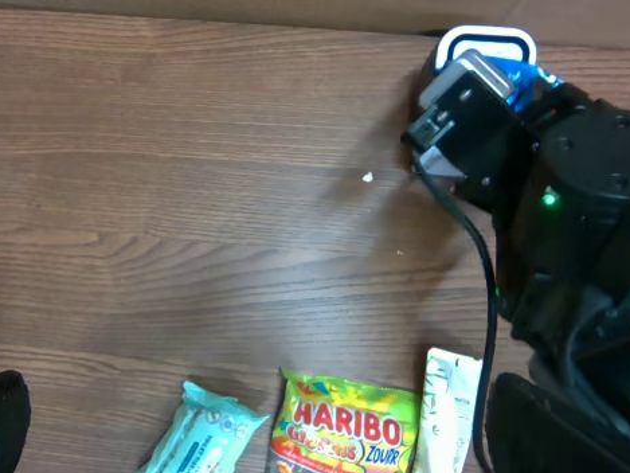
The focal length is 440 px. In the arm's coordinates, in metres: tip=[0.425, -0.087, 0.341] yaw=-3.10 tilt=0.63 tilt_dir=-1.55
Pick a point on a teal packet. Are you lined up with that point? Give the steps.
Teal packet: at (215, 423)
Where the gripper would land if lowered vertically: (245, 338)
Error right in the picture: about -0.027 m
Error up in the picture: about -0.075 m
Picture right, in the arm's axes = (cos(yaw), sin(yaw)) = (cos(-3.10), sin(-3.10)) = (-0.999, -0.042)
Picture up, in the arm's axes = (-sin(yaw), cos(yaw)) = (0.042, -0.999)
Move = error right * picture right + error up * picture up = -0.027 * (-0.999, -0.042) + (-0.075) * (0.042, -0.999) = (0.024, 0.076) m
Target = tip + move = (0.425, -0.087) + (0.024, 0.076) = (0.449, -0.011) m
Length of the move = sqrt(0.024^2 + 0.076^2) = 0.080 m
Lined up (within 0.02 m)? 0.080 >= 0.02, so no
